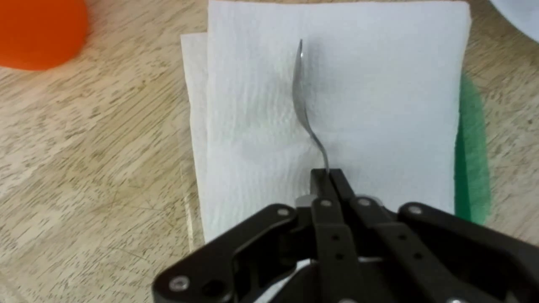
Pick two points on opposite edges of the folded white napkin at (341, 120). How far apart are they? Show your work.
Real size ≈ 15.5 cm
Edges: (190, 120), (458, 121)
Size in the image = √((458 - 190)² + (121 - 120)²) = 268 px
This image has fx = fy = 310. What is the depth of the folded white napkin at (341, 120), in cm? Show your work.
Depth = focal length · real size / size in the image = 310 · 15.5 / 268 = 17.9 cm
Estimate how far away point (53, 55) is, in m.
0.164
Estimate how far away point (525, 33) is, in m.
0.176
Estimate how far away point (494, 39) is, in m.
0.194
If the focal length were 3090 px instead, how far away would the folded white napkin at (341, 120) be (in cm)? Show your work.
Depth = focal length · real size / size in the image = 3090 · 15.5 / 268 = 178.7 cm
